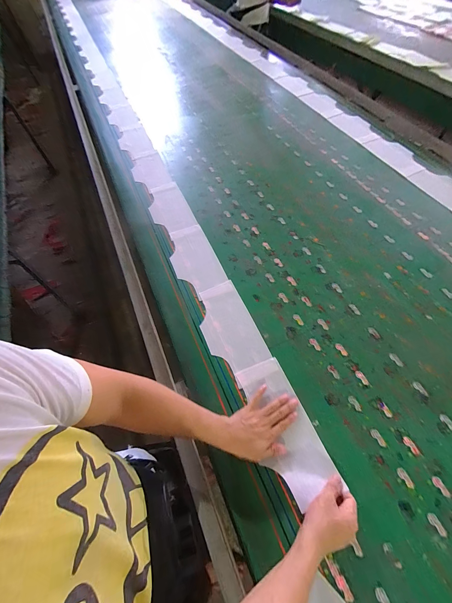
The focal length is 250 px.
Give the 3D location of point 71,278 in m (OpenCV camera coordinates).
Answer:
(-1.228, -0.181, 2.025)

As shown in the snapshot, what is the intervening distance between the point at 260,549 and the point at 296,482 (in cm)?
12.6

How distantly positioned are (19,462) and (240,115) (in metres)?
1.510

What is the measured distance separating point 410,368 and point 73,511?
682 millimetres

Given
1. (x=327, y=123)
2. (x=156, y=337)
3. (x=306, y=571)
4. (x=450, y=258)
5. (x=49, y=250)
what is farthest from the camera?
(x=49, y=250)

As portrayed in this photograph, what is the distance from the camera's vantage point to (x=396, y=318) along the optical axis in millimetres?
665

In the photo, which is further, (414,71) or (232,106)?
(414,71)

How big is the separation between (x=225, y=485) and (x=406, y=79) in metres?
2.208

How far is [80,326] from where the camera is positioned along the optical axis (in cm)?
180.1

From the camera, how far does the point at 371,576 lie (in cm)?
43.0

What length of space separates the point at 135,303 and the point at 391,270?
755 millimetres

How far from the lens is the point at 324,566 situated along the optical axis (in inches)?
17.27

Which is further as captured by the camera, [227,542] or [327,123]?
[327,123]

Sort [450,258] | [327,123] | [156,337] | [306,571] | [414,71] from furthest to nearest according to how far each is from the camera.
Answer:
1. [414,71]
2. [327,123]
3. [450,258]
4. [156,337]
5. [306,571]

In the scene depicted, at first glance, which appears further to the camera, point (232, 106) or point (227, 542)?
point (232, 106)

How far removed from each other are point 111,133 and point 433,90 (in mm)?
1750

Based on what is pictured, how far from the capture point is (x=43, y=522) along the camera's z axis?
0.210m

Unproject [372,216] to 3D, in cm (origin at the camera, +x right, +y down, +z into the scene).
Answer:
(49.9, -28.9, 86.7)

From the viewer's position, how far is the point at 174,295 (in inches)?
29.69

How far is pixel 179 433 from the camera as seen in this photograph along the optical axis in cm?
46.3

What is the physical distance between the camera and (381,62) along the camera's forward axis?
160.6 cm

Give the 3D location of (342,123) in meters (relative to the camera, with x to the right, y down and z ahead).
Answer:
(0.540, -0.820, 1.176)

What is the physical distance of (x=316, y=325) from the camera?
0.667 m
